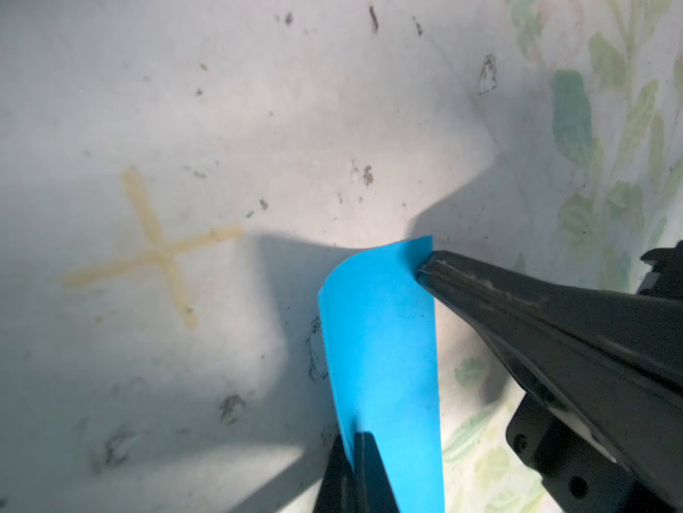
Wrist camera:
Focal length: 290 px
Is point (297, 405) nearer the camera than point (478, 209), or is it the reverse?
point (297, 405)
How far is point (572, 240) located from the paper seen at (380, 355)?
approx. 13.2 cm
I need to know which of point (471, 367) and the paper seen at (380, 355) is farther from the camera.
point (471, 367)
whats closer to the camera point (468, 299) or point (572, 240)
point (468, 299)
